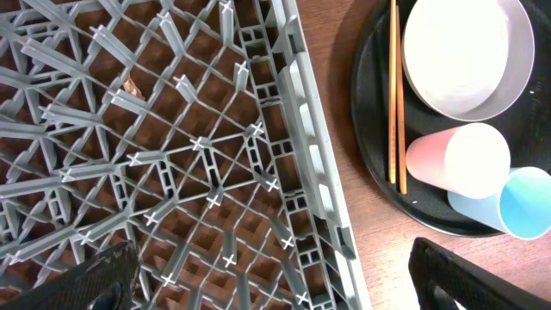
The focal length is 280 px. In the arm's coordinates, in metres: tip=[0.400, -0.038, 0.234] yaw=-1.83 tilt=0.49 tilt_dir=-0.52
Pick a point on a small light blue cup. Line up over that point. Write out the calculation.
Small light blue cup: pixel (513, 211)
Where the gripper would land: (247, 187)
Offset right in the picture ≈ 0.300 m
Offset up in the picture ≈ -0.023 m
Picture right, in the arm's axes = (cos(yaw), sin(yaw)) = (cos(-1.83), sin(-1.83)) = (-0.256, -0.967)
Picture up, in the arm's axes = (-sin(yaw), cos(yaw)) = (0.967, -0.256)
Move = offset right × picture right + offset up × picture up = 0.300 × (-0.256, -0.967) + (-0.023) × (0.967, -0.256) = (-0.099, -0.284) m
Target = tip + move = (0.400, -0.038) + (-0.099, -0.284) = (0.301, -0.322) m
Distance to move = √((-0.099)² + (-0.284)²) = 0.301 m
Lined up already (within 0.02 m)? 0.301 ≥ 0.02, so no
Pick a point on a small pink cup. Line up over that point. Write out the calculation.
Small pink cup: pixel (458, 158)
Where the gripper would land: (247, 187)
Offset right in the picture ≈ 0.212 m
Offset up in the picture ≈ 0.036 m
Picture right, in the arm's axes = (cos(yaw), sin(yaw)) = (cos(-1.83), sin(-1.83)) = (-0.256, -0.967)
Picture up, in the arm's axes = (-sin(yaw), cos(yaw)) = (0.967, -0.256)
Move = offset right × picture right + offset up × picture up = 0.212 × (-0.256, -0.967) + 0.036 × (0.967, -0.256) = (-0.019, -0.214) m
Target = tip + move = (0.400, -0.038) + (-0.019, -0.214) = (0.381, -0.252) m
Distance to move = √((-0.019)² + (-0.214)²) = 0.215 m
Lined up already (within 0.02 m)? 0.215 ≥ 0.02, so no
